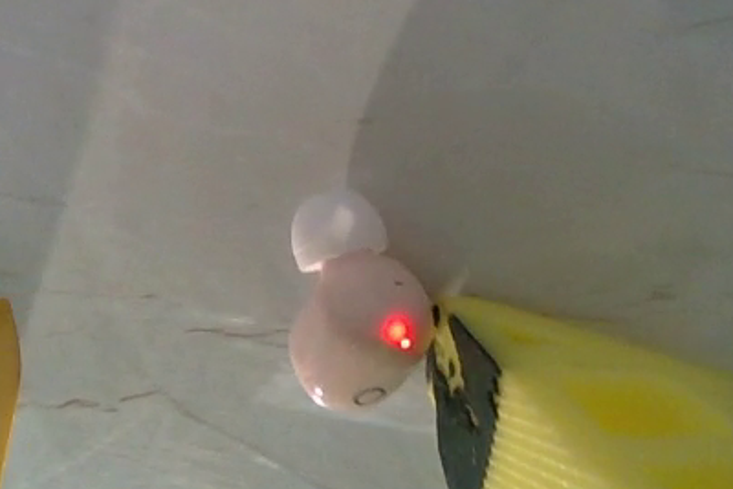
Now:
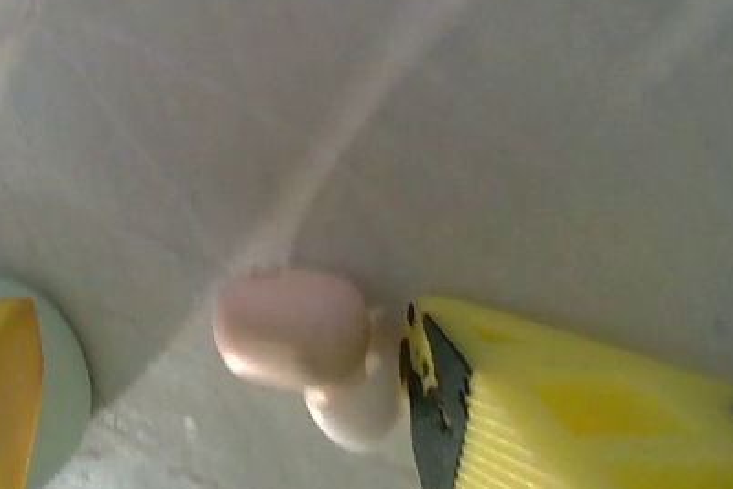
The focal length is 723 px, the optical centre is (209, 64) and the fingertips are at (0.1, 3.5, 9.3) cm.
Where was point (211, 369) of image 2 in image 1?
[76, 296]
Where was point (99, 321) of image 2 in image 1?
out of view
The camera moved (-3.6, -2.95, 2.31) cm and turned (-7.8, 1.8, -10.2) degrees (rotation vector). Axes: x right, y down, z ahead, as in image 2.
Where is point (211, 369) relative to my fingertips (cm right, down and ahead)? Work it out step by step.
Match in image 1: (76, 296)
Lens distortion: small
With the camera's turn undone = (76, 296) rotated by (7.8, -1.8, 10.2) degrees = (27, 165)
Disparity in y = 165 - 369 = -204 px
Pixels from centre = 165 - 64 = 101 px
Depth = (focal length × move down - pixels from centre × move ahead) / disparity = (723 × (-2.95) - 101 × 2.31) / (-204) = (-2132.85 - 233.31) / (-204) = -2366.16 / (-204) = 11.6 cm
Right of the camera = (x - centre x) × depth / focal length = (211 - 209) × 11.6 / 723 = 0.0 cm
Down from the camera = (y - centre y) × depth / focal length = (369 - 64) × 11.6 / 723 = 4.9 cm
From the fingertips = (right, down, depth) - fingertips = (0.0, 4.9, 11.6) - (0.1, 3.5, 9.3) = (-0.1, 1.4, 2.3) cm
Is that point where the fingertips would close? no
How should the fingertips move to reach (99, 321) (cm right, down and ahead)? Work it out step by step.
Match in image 1: out of view, so can't triangulate
Depth by eye ≈ 12.8 cm
Right of the camera = (x - centre x) × depth / focal length = (99 - 209) × 12.8 / 723 = -1.9 cm
Down from the camera = (y - centre y) × depth / focal length = (321 - 64) × 12.8 / 723 = 4.5 cm
From the fingertips = (right, down, depth) - fingertips = (-1.9, 4.5, 12.8) - (0.1, 3.5, 9.3) = (-2.0, 1.0, 3.5) cm
Is that point where the fingertips would close? no
